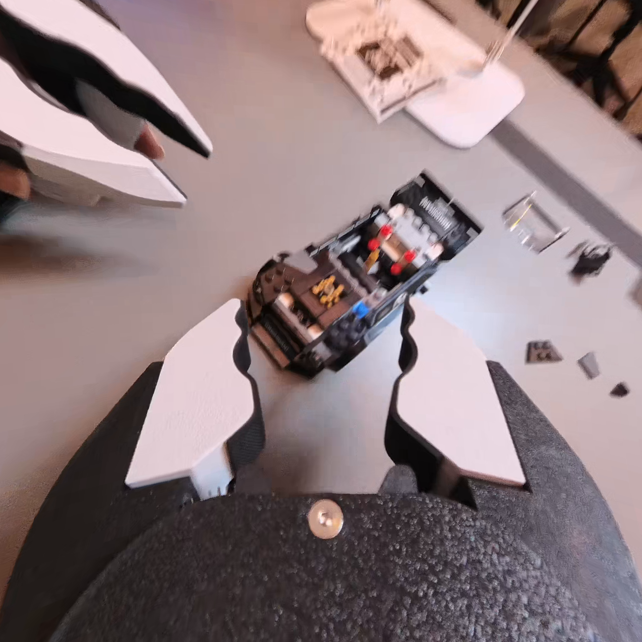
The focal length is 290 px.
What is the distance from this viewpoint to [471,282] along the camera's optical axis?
22.8cm

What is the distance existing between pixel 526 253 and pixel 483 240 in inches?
1.65

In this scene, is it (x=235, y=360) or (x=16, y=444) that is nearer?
(x=235, y=360)

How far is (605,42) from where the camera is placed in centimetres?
208.0

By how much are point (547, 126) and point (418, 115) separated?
17.2 cm

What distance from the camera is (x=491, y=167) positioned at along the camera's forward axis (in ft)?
0.92

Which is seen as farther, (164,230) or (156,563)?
(164,230)

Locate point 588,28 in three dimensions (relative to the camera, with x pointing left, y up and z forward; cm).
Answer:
(-198.5, 217.5, 207.0)

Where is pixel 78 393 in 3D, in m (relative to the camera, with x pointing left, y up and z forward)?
(0.127, -0.038, 0.154)

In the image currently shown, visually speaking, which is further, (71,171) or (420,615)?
(71,171)

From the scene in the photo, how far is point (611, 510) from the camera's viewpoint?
187 millimetres

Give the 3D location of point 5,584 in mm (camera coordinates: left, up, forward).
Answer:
(134, -112, 126)

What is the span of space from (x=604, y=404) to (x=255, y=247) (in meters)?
0.28

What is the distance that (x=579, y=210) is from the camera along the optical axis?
0.28 meters

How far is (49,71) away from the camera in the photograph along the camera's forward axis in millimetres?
132

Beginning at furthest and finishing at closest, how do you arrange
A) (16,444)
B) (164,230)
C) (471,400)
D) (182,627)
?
(164,230)
(16,444)
(471,400)
(182,627)

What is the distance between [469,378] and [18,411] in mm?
206

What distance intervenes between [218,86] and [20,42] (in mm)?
159

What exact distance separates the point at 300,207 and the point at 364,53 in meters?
0.19

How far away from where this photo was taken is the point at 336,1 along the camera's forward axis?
314mm

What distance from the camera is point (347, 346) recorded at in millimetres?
166

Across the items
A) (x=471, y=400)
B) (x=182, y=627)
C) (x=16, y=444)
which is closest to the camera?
(x=182, y=627)

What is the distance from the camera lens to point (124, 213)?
0.630 feet
